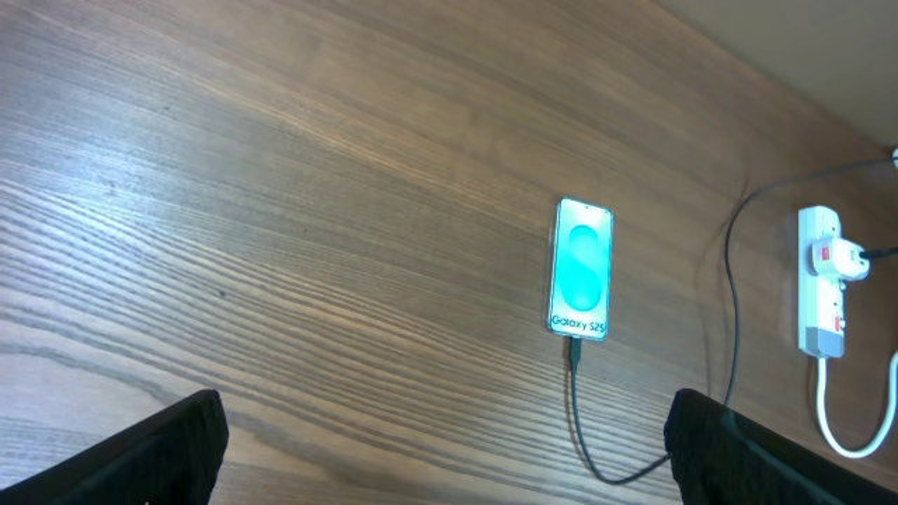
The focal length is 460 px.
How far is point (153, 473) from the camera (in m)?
0.073
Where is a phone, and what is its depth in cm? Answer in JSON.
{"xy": [584, 219], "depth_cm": 49.4}
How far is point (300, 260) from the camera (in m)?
0.387
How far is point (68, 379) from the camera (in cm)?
31.7
